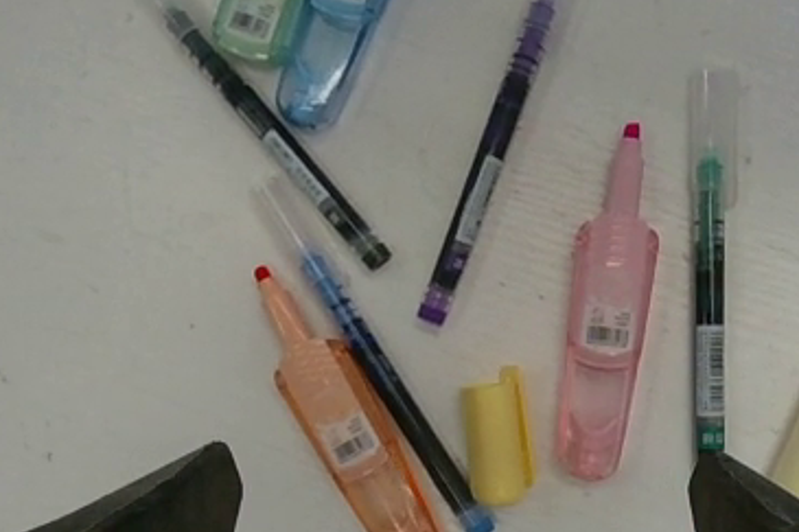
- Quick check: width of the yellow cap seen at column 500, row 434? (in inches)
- 0.8 in.
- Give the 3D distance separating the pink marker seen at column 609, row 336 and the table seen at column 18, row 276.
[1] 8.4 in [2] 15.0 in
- 1
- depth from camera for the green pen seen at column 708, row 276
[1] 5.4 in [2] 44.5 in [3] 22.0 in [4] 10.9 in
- 4
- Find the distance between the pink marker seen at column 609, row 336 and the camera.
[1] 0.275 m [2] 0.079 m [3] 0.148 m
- 1
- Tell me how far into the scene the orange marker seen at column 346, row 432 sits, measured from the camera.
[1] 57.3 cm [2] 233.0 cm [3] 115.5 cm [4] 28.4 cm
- 4
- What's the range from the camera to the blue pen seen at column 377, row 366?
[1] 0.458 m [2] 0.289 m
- 2
